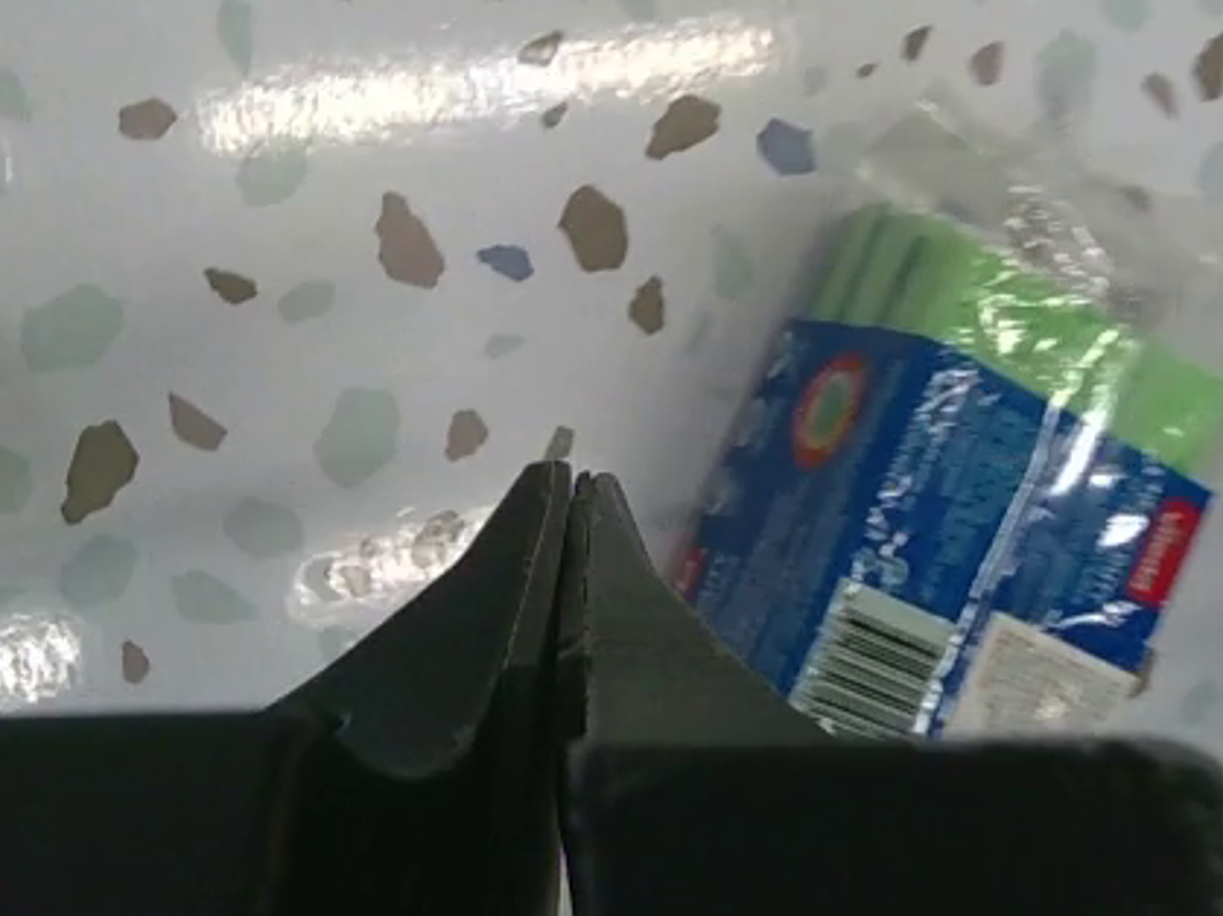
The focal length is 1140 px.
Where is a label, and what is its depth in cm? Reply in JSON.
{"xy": [929, 546], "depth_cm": 20.7}
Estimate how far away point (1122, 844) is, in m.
0.032
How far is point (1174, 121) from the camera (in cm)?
29.5
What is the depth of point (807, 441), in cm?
22.6
